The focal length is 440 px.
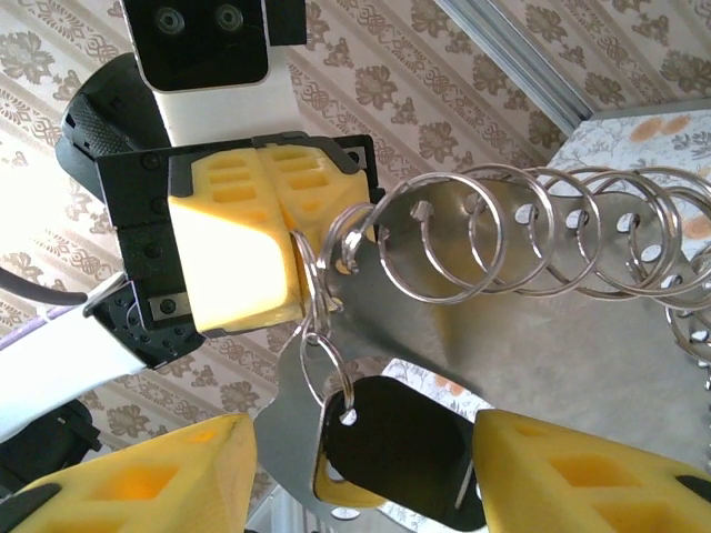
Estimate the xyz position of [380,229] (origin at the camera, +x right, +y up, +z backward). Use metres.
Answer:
(0.006, 0.010, -0.112)

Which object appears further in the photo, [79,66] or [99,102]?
[79,66]

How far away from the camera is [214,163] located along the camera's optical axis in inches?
5.11

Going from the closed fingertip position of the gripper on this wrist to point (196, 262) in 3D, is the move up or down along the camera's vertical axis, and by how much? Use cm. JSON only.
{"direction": "up", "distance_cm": 3.6}

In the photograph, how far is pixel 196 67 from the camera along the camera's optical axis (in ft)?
0.477

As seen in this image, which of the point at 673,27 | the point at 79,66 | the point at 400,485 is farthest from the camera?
the point at 79,66

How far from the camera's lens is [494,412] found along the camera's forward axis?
0.087 metres

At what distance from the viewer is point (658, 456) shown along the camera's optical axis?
2.69 inches

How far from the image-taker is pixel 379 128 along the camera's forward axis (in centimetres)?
69.9

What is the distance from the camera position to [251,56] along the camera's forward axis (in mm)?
149

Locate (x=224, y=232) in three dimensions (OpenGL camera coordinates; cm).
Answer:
(-2.9, 0.7, -9.5)

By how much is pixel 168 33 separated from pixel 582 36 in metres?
0.619

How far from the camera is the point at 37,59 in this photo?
1.960ft

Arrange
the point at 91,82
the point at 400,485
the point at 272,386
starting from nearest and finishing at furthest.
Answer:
the point at 400,485 < the point at 91,82 < the point at 272,386

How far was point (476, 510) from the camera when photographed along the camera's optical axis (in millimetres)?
104

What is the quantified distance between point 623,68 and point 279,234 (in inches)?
26.26

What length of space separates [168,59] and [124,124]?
8.6cm

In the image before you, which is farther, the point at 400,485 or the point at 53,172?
the point at 53,172

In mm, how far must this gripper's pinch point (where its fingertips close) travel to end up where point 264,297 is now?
36

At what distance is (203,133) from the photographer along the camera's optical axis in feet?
0.509

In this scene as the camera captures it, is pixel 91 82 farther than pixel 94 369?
No

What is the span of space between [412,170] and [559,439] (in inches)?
26.80

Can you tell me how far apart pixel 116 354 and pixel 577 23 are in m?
0.649

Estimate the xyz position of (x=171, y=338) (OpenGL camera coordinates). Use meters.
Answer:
(-0.110, -0.042, -0.253)

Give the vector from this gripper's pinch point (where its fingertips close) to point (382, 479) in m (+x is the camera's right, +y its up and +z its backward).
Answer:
(0.005, -0.015, -0.010)

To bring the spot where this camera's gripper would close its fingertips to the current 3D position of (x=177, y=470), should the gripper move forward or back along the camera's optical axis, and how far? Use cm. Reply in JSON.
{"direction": "back", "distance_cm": 2.4}

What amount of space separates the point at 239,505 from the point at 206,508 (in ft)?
0.064
